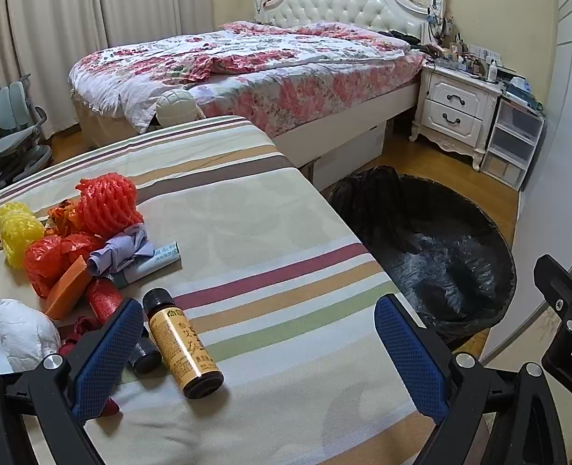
Along the viewing direction, how far away is the surface at <399, 72> in feet?
Answer: 4.1
i need the depth for the surface at <344, 455>
Answer in feet.
Answer: 0.4
From this vantage point, how far off is the surface at <344, 12> in feet?
Answer: 5.8
